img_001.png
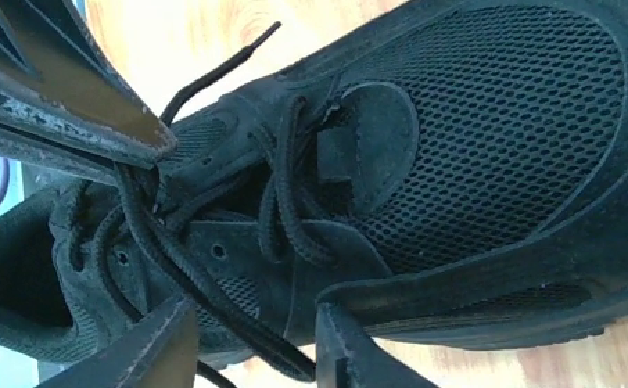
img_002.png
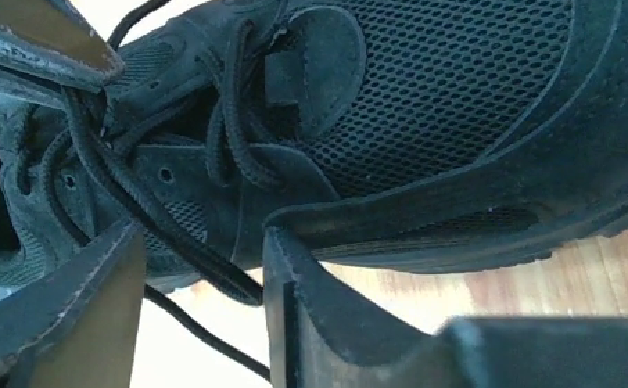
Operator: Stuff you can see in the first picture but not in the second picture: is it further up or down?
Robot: up
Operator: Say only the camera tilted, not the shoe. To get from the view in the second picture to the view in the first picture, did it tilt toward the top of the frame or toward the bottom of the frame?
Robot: toward the top of the frame
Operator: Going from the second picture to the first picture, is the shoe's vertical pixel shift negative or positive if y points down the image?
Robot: positive
